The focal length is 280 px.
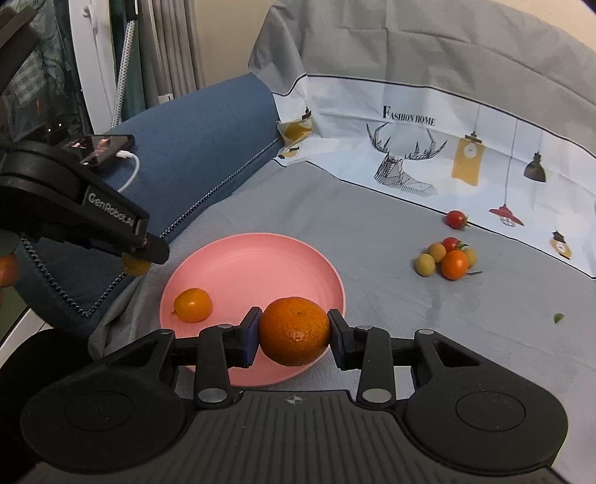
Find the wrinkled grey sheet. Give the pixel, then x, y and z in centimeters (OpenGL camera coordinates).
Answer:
(391, 231), at (14.4, 2.7, -40.1)

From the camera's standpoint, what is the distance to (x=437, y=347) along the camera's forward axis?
0.08 m

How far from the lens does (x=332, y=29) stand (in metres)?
0.47

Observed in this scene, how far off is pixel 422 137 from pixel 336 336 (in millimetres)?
541

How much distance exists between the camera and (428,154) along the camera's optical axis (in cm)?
52.1

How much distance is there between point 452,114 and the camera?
463 millimetres

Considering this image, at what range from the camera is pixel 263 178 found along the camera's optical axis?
1.612 ft

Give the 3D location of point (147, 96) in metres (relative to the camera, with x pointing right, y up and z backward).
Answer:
(-0.460, 0.477, -0.682)

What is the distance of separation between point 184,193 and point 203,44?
32.56 inches

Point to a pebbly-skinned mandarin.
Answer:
(294, 330)

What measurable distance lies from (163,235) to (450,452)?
1.238 feet

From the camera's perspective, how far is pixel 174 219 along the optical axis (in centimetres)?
36.2

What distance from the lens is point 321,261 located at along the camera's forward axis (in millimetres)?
325

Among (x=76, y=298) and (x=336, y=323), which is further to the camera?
(x=76, y=298)

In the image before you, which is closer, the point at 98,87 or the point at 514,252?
the point at 514,252

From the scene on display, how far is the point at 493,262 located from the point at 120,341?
19.82 inches

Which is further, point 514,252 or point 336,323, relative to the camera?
point 514,252

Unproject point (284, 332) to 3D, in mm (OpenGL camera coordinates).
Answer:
(-5, -35, -117)

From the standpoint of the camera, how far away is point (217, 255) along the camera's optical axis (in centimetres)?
34.2
